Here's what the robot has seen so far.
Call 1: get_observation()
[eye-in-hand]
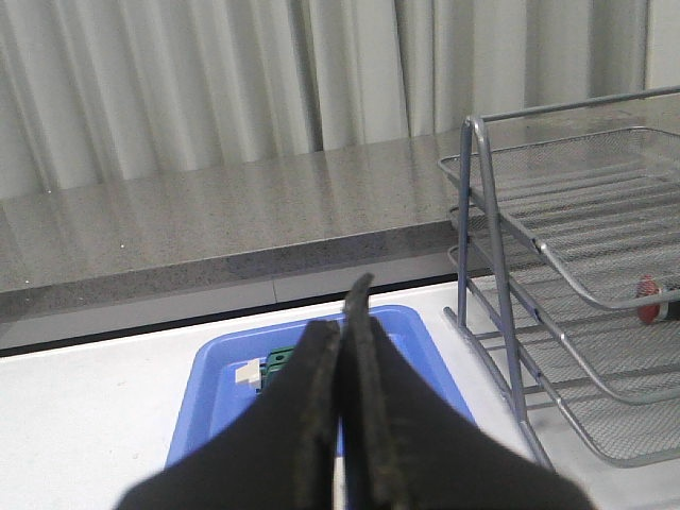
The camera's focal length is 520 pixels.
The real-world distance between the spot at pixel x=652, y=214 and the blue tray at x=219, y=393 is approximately 478 mm.
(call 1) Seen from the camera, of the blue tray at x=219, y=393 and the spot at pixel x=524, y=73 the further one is the spot at pixel x=524, y=73.
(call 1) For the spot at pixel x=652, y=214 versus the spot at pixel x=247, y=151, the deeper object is the spot at pixel x=247, y=151.
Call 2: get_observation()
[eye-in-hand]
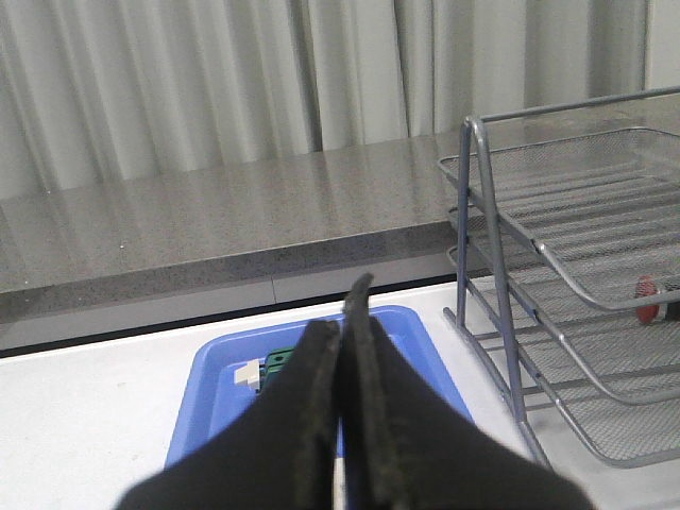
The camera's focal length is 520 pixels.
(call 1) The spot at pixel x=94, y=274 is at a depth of 701 mm.
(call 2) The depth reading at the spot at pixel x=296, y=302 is 744 mm.
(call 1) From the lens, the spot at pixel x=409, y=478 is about 62 mm away.
